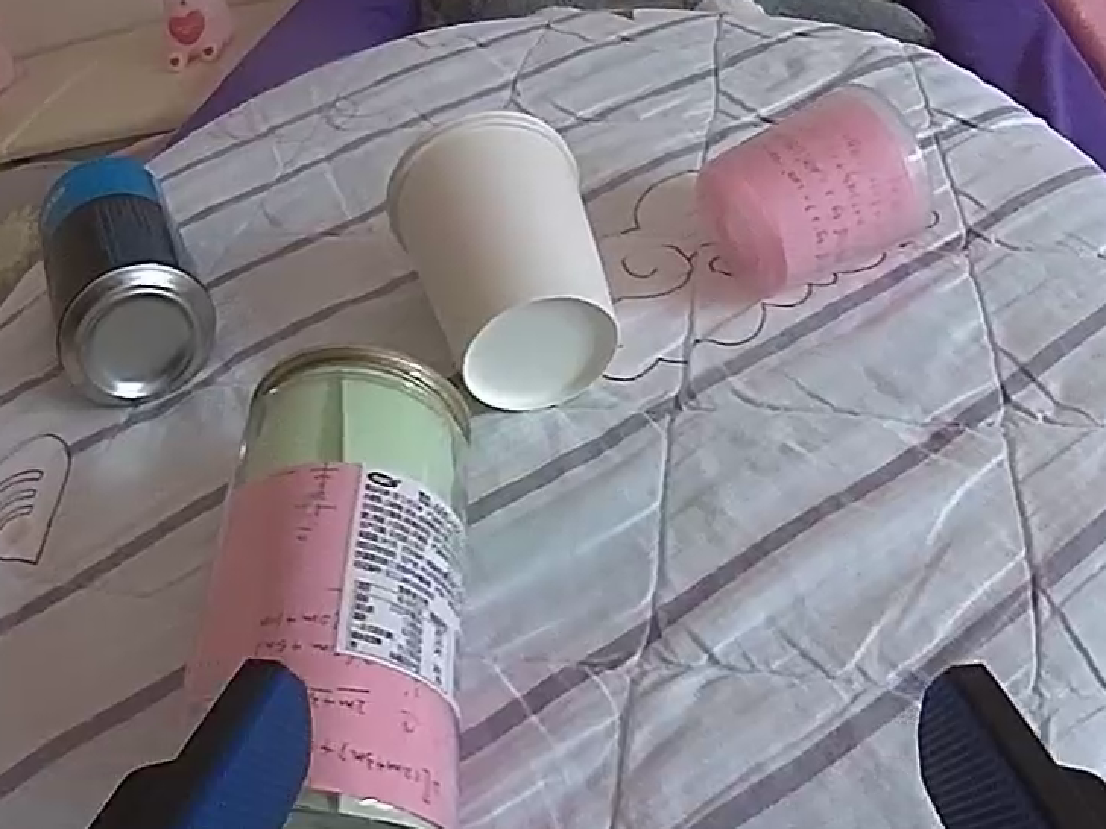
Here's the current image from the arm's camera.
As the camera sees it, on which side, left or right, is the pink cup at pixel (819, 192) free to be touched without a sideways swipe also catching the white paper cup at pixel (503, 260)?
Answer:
Right
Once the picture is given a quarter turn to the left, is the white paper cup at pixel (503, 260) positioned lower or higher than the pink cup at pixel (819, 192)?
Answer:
Lower
